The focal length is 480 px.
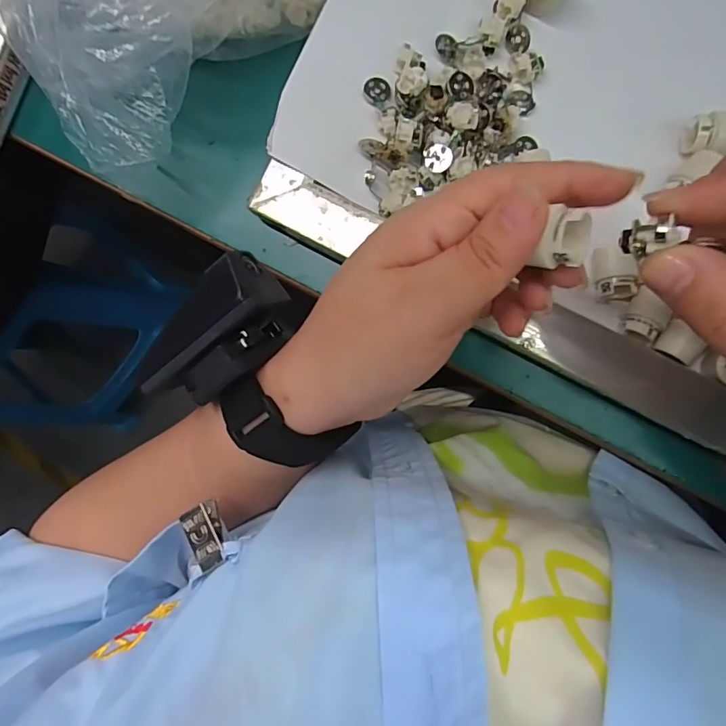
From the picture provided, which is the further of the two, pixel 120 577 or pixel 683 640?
pixel 120 577

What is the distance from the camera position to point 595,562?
0.167 meters

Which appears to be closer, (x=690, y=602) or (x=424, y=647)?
(x=424, y=647)

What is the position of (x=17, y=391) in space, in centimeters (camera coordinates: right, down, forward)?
(-62.3, 5.2, 86.4)

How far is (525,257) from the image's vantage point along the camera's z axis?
157 millimetres

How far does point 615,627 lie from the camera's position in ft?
0.490

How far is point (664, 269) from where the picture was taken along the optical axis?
143mm

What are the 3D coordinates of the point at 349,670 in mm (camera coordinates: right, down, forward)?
(-4, 84, 131)

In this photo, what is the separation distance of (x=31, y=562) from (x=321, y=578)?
0.175m

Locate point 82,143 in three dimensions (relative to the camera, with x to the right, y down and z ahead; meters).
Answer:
(-0.152, -0.119, 0.259)

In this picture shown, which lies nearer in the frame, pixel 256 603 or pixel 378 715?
pixel 378 715

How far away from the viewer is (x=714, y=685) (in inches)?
5.47

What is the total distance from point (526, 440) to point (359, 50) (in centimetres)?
24.1

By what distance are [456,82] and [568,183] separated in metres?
0.134

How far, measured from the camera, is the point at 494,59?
26.9 centimetres

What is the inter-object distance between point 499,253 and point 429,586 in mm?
108

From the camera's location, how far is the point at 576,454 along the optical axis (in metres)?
0.284

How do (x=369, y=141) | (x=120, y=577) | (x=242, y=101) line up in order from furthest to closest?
(x=242, y=101), (x=369, y=141), (x=120, y=577)

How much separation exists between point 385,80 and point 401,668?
10.92 inches

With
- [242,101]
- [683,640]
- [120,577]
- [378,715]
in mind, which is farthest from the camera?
[242,101]

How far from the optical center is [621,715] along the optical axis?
0.133 meters

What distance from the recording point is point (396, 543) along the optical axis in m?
0.159

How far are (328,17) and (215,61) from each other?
0.252 ft
